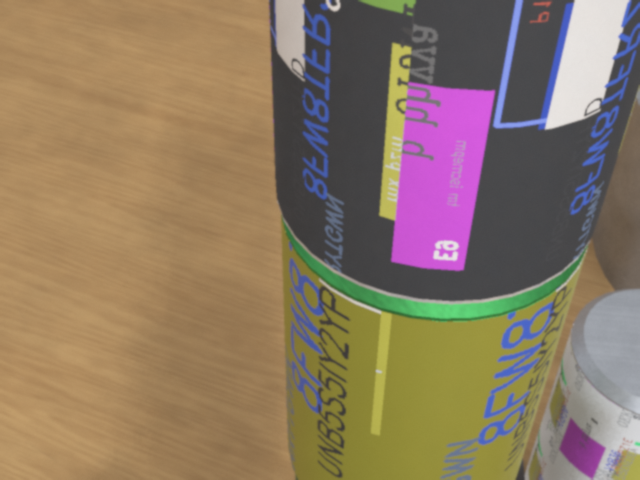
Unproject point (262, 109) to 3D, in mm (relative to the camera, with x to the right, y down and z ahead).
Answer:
(-42, -96, 660)

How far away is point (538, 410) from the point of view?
0.47 meters

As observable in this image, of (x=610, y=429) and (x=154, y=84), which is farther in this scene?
(x=154, y=84)

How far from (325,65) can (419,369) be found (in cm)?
7.9

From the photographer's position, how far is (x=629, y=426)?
0.34 metres

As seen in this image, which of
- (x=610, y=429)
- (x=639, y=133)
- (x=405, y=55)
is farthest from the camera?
(x=639, y=133)

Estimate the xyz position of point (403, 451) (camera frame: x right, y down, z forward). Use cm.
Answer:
(2.1, 5.4, 22.6)

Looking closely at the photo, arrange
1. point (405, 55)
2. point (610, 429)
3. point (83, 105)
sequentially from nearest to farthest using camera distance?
point (405, 55)
point (610, 429)
point (83, 105)

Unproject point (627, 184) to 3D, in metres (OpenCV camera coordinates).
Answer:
(0.171, -0.031, 0.497)

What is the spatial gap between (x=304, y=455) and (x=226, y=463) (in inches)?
7.92

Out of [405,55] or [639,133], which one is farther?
[639,133]

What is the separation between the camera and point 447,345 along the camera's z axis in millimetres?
195

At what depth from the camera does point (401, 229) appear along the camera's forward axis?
16.9 centimetres

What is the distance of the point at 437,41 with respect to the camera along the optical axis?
0.457 feet

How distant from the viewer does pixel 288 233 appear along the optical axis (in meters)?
0.21

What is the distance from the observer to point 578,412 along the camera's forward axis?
356 mm

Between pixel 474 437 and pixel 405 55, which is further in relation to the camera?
pixel 474 437

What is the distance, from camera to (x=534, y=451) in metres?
0.41

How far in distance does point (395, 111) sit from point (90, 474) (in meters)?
0.35

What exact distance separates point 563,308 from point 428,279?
49mm

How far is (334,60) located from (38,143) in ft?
1.71

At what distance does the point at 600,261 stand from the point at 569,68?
1.399 feet

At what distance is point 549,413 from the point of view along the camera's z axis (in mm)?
387
